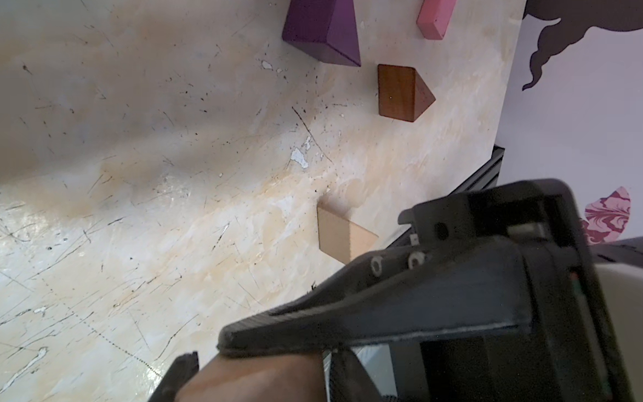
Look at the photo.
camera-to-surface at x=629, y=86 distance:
0.613 m
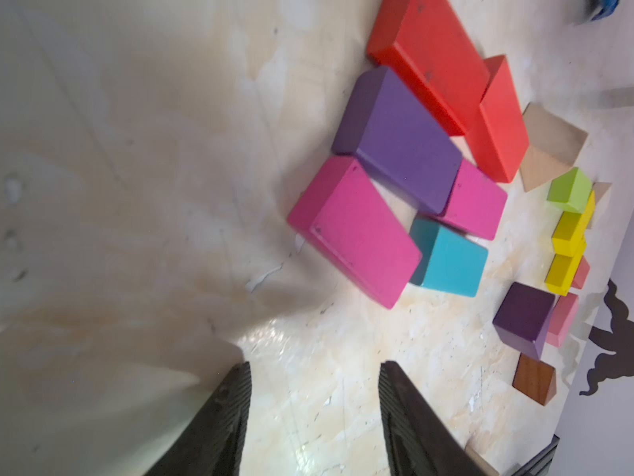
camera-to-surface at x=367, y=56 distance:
0.096 m
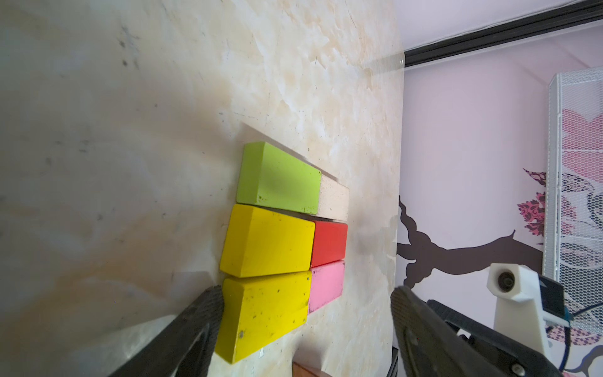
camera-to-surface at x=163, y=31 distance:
0.074 m
